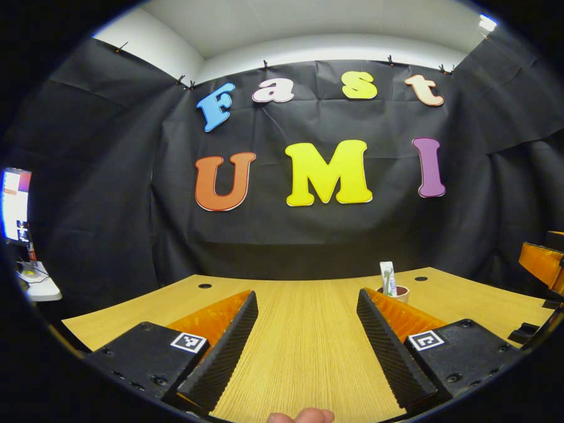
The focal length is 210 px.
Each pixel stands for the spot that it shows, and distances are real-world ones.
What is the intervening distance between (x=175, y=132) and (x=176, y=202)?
35.2 centimetres

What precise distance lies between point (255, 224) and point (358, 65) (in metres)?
0.873

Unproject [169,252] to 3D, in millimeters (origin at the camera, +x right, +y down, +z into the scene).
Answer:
(-444, 179, 684)

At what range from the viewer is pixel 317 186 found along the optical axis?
61.5 centimetres

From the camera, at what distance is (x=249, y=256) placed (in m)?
0.635

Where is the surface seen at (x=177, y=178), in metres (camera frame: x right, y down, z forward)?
(-0.406, -0.143, 0.693)

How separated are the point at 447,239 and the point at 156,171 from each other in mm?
1137

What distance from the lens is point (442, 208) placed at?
20.40 inches

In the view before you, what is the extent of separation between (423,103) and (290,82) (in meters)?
0.554

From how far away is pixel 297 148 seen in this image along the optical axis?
628mm

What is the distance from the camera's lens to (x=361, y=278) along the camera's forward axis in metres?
0.571

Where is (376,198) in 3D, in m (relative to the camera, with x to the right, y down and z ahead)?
(0.297, -0.046, 0.581)

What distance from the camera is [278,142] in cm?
64.2

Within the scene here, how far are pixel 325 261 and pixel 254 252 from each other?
0.751 ft

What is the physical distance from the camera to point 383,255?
1.899 ft

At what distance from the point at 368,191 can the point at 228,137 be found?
0.537 meters

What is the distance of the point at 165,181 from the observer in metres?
0.699

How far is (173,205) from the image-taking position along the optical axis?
685 millimetres
